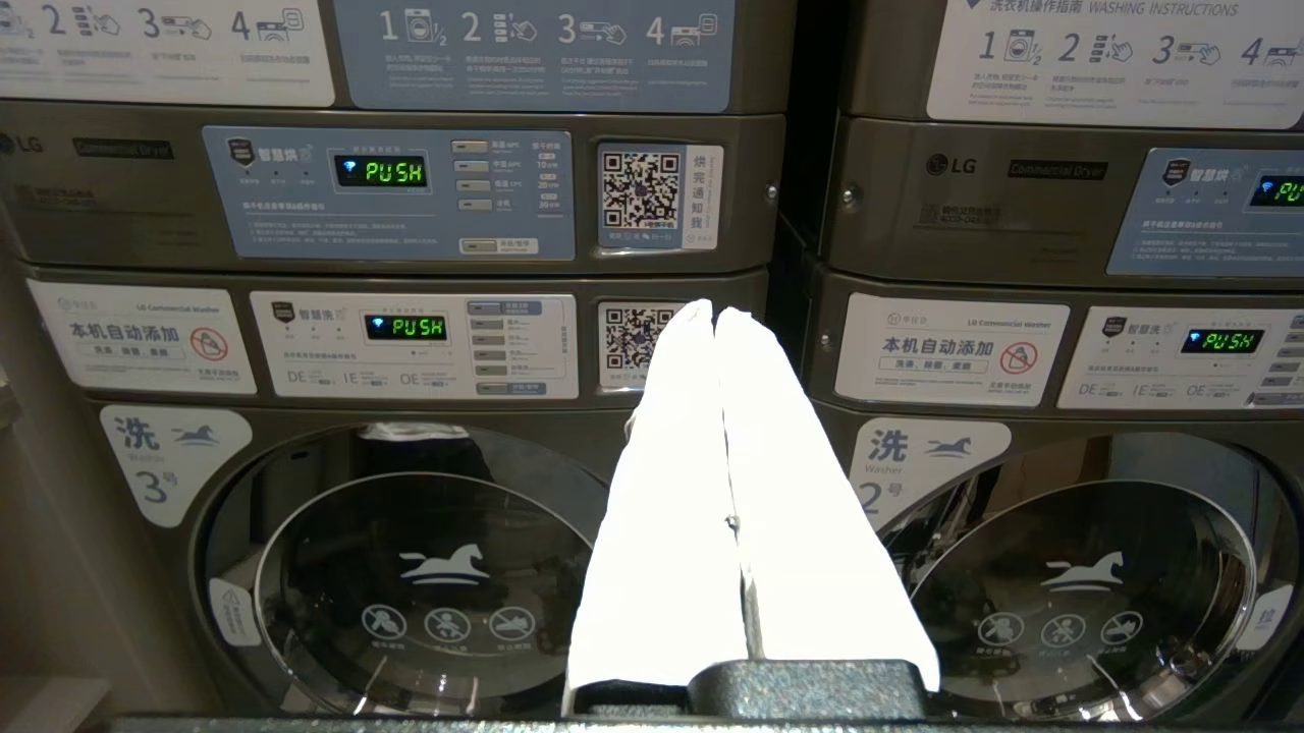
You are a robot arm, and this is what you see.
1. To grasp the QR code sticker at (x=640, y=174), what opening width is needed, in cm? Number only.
6.3
